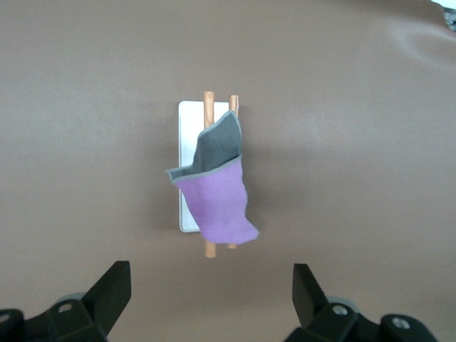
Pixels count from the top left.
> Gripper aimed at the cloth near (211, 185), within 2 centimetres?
no
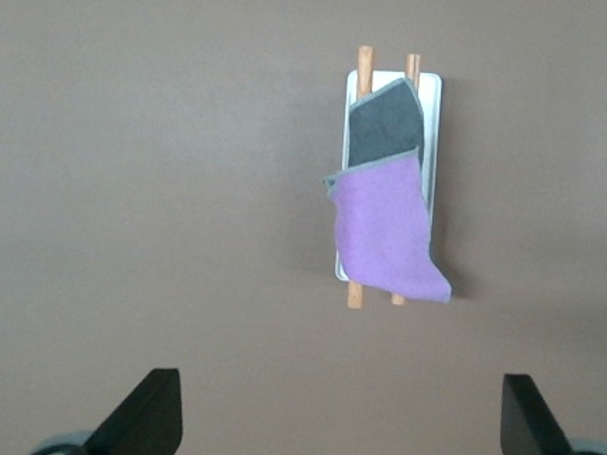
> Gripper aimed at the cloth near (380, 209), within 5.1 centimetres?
yes
